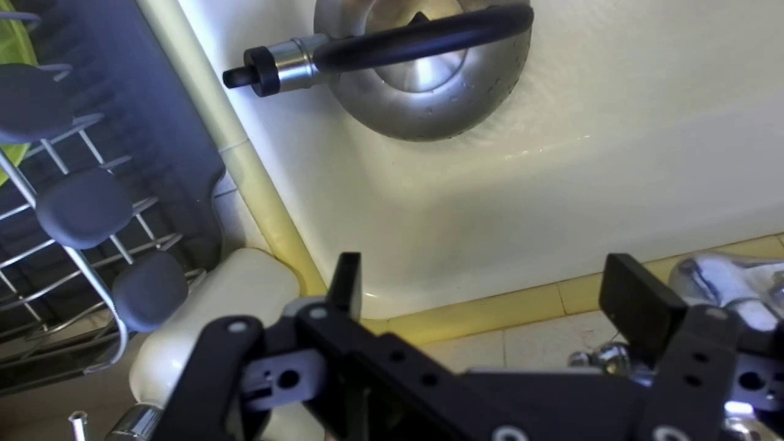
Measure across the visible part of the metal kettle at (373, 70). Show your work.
Physical span ≈ 22.6 cm
Edges: (229, 70), (521, 70)
Span in pixels = 521 - 229 = 292 px
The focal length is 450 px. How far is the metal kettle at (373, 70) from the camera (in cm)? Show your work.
Depth = focal length × physical span / span in pixels = 450 × 22.6 / 292 = 34.8 cm
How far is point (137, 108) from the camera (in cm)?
30.9
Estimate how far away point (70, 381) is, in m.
0.34
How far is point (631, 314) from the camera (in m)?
0.14
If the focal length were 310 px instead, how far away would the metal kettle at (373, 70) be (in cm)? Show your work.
Depth = focal length × physical span / span in pixels = 310 × 22.6 / 292 = 24.0 cm
